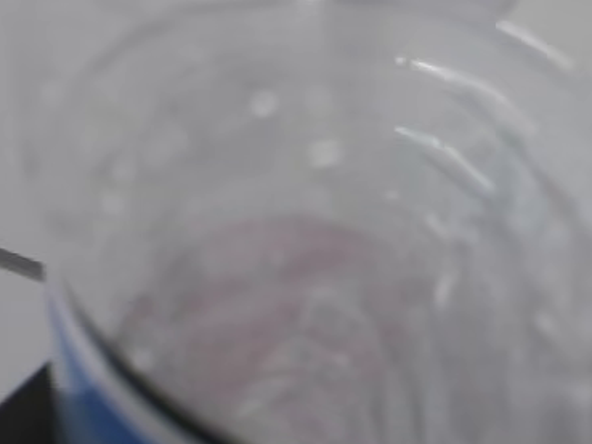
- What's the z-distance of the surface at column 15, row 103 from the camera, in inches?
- Around 13.1 in
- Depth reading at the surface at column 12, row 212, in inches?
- Around 13.4 in
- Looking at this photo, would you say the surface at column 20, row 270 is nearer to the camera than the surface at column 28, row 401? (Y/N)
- N
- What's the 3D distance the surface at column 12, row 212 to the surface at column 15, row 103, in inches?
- Around 1.8 in
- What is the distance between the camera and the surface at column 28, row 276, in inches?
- Around 13.7 in
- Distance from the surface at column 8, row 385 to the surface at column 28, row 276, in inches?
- Around 1.9 in
